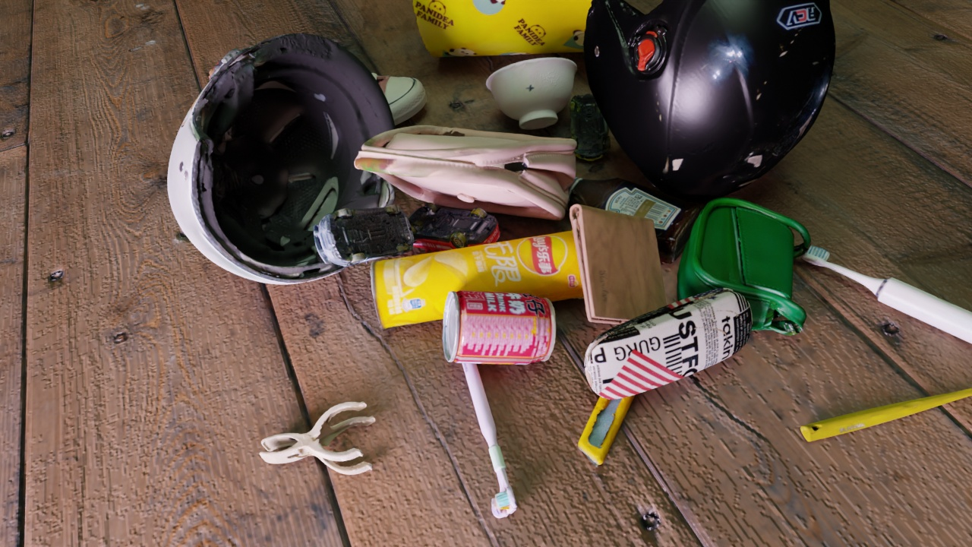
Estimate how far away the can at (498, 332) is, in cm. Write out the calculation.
Opposite edges: (442, 326), (555, 331)
Physical span ≈ 10.4 cm
Span in pixels = √((555 − 442)² + (331 − 326)²) = 113 px
Focal length ≈ 700 px
Depth = focal length × physical span ÷ span in pixels = 700 × 10.4 ÷ 113 = 64.4 cm
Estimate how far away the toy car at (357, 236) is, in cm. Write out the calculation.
Opposite edges: (314, 243), (409, 224)
Physical span ≈ 9.9 cm
Span in pixels = √((409 − 314)² + (243 − 224)²) = 97 px
Depth = focal length × physical span ÷ span in pixels = 700 × 9.9 ÷ 97 = 71.4 cm
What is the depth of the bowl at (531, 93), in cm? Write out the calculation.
Opposite edges: (485, 82), (574, 82)
Physical span ≈ 11.4 cm
Span in pixels = 574 − 485 = 89 px
Depth = focal length × physical span ÷ span in pixels = 700 × 11.4 ÷ 89 = 89.7 cm
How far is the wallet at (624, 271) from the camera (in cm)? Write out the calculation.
Opposite edges: (594, 208), (615, 325)
Physical span ≈ 11.4 cm
Span in pixels = √((615 − 594)² + (325 − 208)²) = 119 px
Depth = focal length × physical span ÷ span in pixels = 700 × 11.4 ÷ 119 = 67.1 cm
